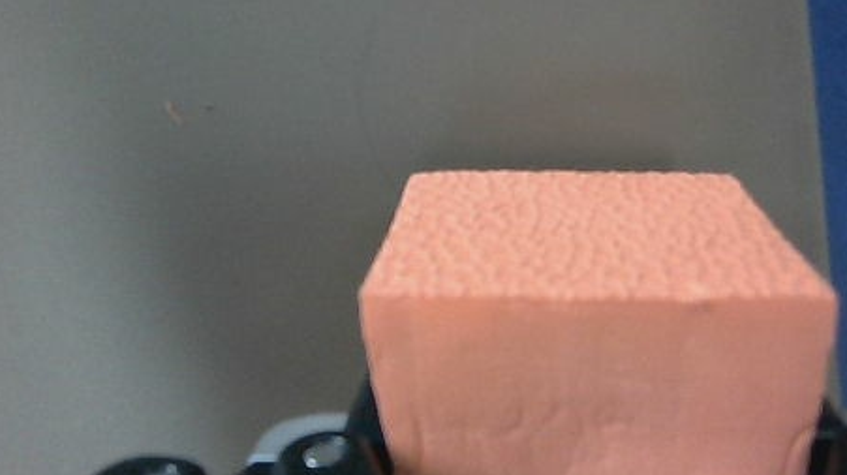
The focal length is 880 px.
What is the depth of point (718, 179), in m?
0.144
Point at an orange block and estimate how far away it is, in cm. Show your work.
Location: (598, 348)
Opposite edges: (376, 391), (821, 391)
Span in the image = 821 - 376 = 445 px
Actual span: about 5.5 cm
Distance = focal length * actual span / span in the image = 880 * 5.5 / 445 = 10.9 cm
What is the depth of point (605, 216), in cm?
12.9
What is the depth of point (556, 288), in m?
0.107
